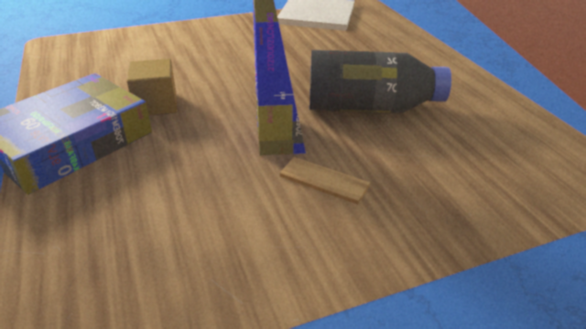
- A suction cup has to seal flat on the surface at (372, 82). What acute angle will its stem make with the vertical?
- 63°.
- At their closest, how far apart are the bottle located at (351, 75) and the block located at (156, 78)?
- 0.116 meters.
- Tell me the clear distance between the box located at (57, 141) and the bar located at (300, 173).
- 0.119 meters.
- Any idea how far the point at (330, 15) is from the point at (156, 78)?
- 0.275 meters.
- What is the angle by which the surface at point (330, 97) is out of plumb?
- 5°.
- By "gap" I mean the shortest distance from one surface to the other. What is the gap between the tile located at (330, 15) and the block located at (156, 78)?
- 0.197 meters.
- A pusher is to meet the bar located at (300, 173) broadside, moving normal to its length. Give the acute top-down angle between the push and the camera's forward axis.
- 28°.
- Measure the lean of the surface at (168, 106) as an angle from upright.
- 0°.
